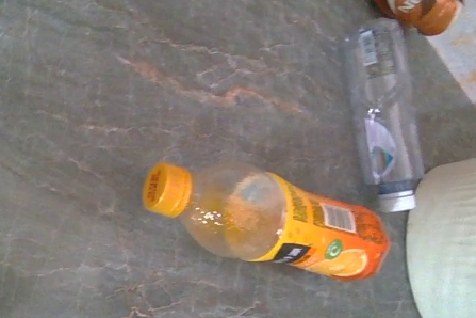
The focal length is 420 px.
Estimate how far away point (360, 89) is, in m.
0.415
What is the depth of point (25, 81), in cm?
24.2
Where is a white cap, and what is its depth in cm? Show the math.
Pixel: (394, 202)
Endpoints: (380, 204), (415, 199)
Size in the image = √((415 − 380)² + (204 − 199)²) = 35 px
True size ≈ 3.2 cm
Distance from the camera = focal length × true size / size in the image = 420 × 3.2 / 35 = 38.4 cm
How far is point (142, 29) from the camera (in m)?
0.291
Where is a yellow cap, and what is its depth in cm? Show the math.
Pixel: (166, 191)
Endpoints: (159, 213), (175, 166)
Size in the image = √((175 − 159)² + (213 − 166)²) = 50 px
True size ≈ 2.9 cm
Distance from the camera = focal length × true size / size in the image = 420 × 2.9 / 50 = 24.4 cm
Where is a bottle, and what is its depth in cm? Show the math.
Pixel: (238, 209)
Endpoints: (257, 260), (274, 175)
Size in the image = √((274 − 257)² + (260 − 175)²) = 87 px
True size ≈ 5.8 cm
Distance from the camera = focal length × true size / size in the image = 420 × 5.8 / 87 = 28.0 cm
